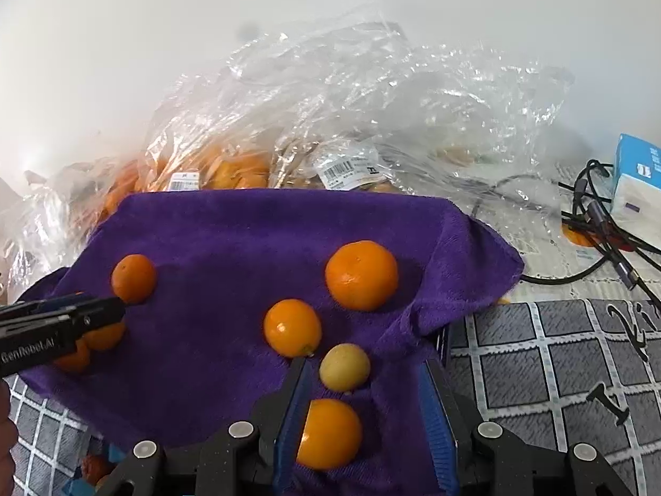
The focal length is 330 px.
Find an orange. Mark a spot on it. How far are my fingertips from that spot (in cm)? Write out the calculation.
Where the fingertips would meet: at (366, 375), depth ≈ 12.9 cm
Orange: at (362, 274), depth ≈ 17.8 cm
Forward = object depth - fingertip depth = 17.8 - 12.9 = 4.9 cm
Right of the fingertips ≈ -0.2 cm
Down from the fingertips ≈ -4.2 cm
Distance = √(forward² + right² + down²) = √(4.9² + (-0.2)² + (-4.2)²) = 6.5 cm
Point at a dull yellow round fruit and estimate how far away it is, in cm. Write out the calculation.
Location: (344, 370)
Opposite edges: (328, 388), (361, 349)
Apparent size = √((361 - 328)² + (388 - 349)²) = 51 px
Real size ≈ 2.6 cm
Distance from the camera = focal length · real size / apparent size = 330 · 2.6 / 51 = 16.8 cm
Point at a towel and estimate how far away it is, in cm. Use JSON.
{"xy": [191, 365], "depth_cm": 18.0}
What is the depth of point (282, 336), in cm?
16.8
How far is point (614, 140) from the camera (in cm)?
29.4
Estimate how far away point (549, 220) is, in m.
0.24
